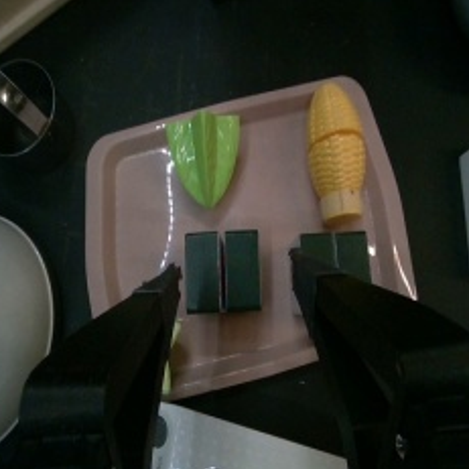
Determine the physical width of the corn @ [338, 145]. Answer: I'd put it at 3.4 cm.
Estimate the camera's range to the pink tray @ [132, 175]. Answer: Looks like 23.5 cm.
